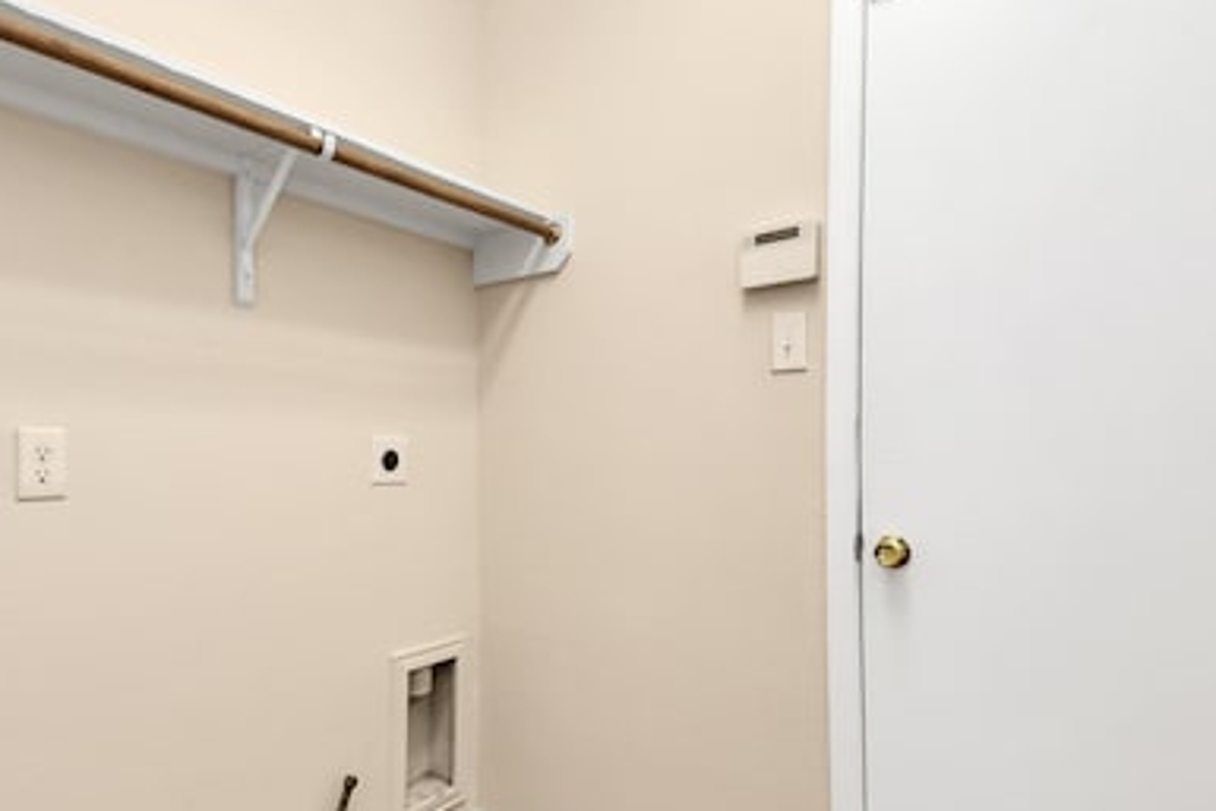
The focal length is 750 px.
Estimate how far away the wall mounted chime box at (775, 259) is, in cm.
150.7
